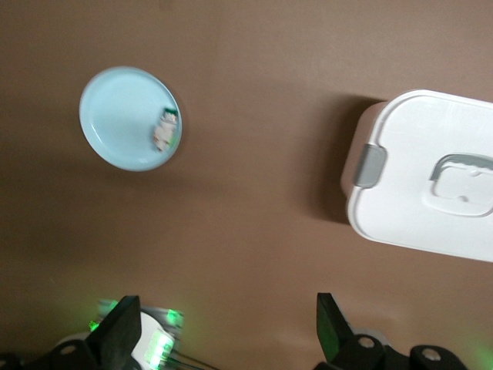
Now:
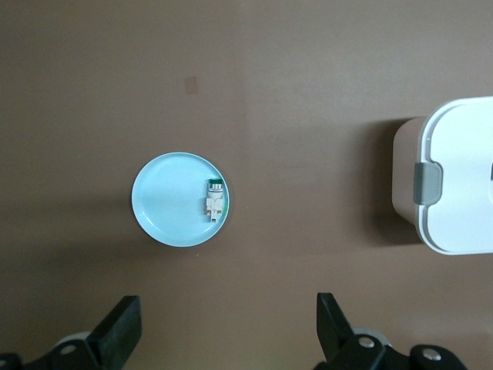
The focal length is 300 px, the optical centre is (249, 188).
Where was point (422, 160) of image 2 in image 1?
[370, 142]
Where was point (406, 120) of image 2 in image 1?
[378, 101]
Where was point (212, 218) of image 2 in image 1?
[159, 148]
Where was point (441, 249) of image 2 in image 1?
[365, 233]
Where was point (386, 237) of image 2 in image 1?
[326, 212]
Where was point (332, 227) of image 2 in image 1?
[277, 188]
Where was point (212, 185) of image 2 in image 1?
[165, 114]
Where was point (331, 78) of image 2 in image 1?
[316, 34]
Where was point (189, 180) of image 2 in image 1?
[144, 103]
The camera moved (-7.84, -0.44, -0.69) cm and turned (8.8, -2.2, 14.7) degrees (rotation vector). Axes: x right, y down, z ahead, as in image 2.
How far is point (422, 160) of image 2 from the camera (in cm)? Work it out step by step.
Match in image 1: (370, 142)
Lens distortion: small
With the camera's turn undone = (370, 142) rotated by (-8.8, 2.2, -14.7) degrees = (371, 157)
Parallax in x = 371 - 422 = -51 px
Pixels from centre = 371 - 249 = 122 px
Depth = (focal length × move right - pixels from centre × move ahead) / parallax = (300 × (-7.84) - 122 × (-0.69)) / (-51) = (-2352 - (-84.18)) / (-51) = -2267.82 / (-51) = 44.5 cm
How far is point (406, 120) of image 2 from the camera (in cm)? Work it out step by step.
Match in image 1: (378, 101)
Lens distortion: small
With the camera's turn undone = (378, 101) rotated by (-8.8, 2.2, -14.7) degrees = (366, 118)
Parallax in x = 366 - 406 = -40 px
Pixels from centre = 366 - 249 = 117 px
Depth = (focal length × move right - pixels from centre × move ahead) / parallax = (300 × (-7.84) - 117 × (-0.69)) / (-40) = (-2352 - (-80.73)) / (-40) = -2271.27 / (-40) = 56.8 cm
